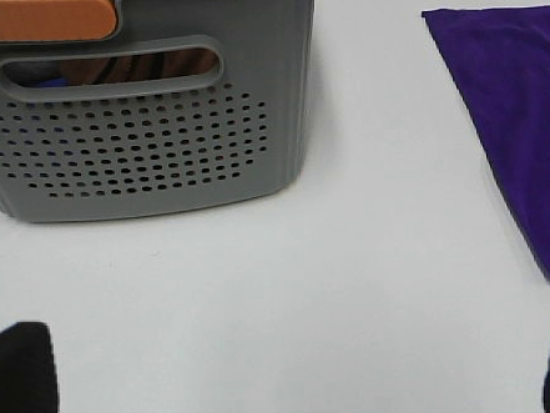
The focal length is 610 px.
Going straight from the surface at column 77, row 286 to the orange handle at column 11, row 15 covers 187 mm.
The z-distance from the camera to the surface at column 207, row 63 is 369 mm.
Of the surface at column 77, row 247 and the orange handle at column 11, row 15, the shallower in depth is the orange handle at column 11, row 15.
